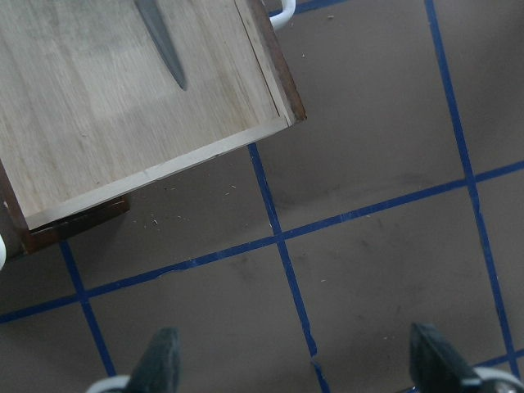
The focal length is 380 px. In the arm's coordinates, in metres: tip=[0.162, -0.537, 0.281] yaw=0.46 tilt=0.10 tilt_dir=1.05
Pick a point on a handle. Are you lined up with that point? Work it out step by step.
Handle: pixel (281, 18)
Going straight down, the gripper lands at: (256, 235)
Offset right in the image ≈ 0.017 m
Offset up in the image ≈ 0.189 m
Image right, in the arm's axes = (cos(yaw), sin(yaw)) = (cos(0.46), sin(0.46)) = (0.896, 0.444)
Image up, in the arm's axes = (-sin(yaw), cos(yaw)) = (-0.444, 0.896)
Move = offset right × image right + offset up × image up = 0.017 × (0.896, 0.444) + 0.189 × (-0.444, 0.896) = (-0.069, 0.177) m
Goal = tip + move = (0.162, -0.537) + (-0.069, 0.177) = (0.093, -0.360) m
Distance to move = √((-0.069)² + 0.177²) = 0.190 m
Lined up (within 0.02 m)? 0.190 ≥ 0.02, so no
